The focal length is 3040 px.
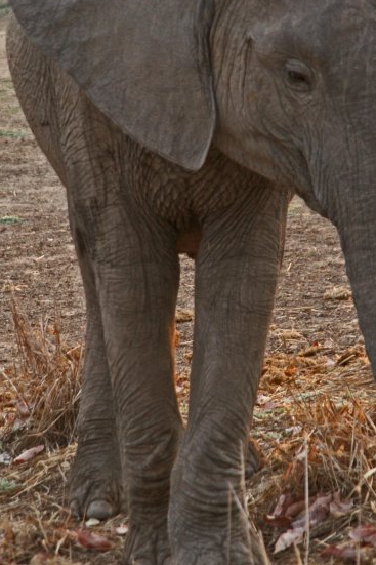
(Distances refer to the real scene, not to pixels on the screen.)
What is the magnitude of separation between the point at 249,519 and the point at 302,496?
1.50ft

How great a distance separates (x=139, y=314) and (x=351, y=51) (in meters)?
1.92

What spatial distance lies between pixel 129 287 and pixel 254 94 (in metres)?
1.36

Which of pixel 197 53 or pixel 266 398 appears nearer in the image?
pixel 197 53

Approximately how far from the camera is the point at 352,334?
14226mm

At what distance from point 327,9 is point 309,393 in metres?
4.82

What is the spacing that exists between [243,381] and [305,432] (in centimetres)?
120

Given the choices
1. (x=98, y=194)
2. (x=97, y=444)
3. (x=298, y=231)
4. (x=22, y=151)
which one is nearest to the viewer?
(x=98, y=194)

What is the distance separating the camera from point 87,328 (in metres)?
10.9

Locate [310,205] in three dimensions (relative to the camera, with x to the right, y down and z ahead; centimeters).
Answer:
(32, -20, 789)

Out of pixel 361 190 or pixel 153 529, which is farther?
pixel 153 529

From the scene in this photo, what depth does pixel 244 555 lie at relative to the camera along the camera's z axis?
29.8 feet

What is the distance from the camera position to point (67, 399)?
39.0 feet

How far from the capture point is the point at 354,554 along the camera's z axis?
29.4 ft

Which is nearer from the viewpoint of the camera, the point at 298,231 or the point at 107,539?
the point at 107,539

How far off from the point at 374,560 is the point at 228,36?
1.72m

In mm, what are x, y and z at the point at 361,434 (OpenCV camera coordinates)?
(573, 502, 10070)

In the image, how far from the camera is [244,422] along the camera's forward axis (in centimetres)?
919

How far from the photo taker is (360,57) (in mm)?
7401

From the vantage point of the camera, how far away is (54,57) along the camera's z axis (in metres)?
8.60

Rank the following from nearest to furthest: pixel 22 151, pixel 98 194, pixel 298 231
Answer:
pixel 98 194 < pixel 298 231 < pixel 22 151

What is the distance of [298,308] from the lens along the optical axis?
15.2 metres

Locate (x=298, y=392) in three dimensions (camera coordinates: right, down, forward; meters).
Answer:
(0.45, 0.44, 12.28)
